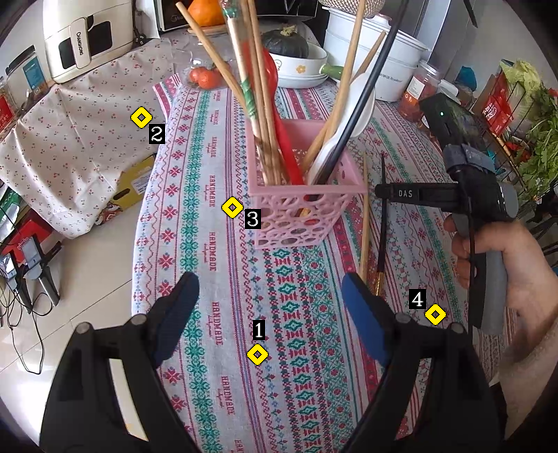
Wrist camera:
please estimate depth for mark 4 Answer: 178 millimeters
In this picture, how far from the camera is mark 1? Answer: 159 millimeters
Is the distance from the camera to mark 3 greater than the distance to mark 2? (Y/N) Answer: N
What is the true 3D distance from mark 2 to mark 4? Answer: 703 millimeters
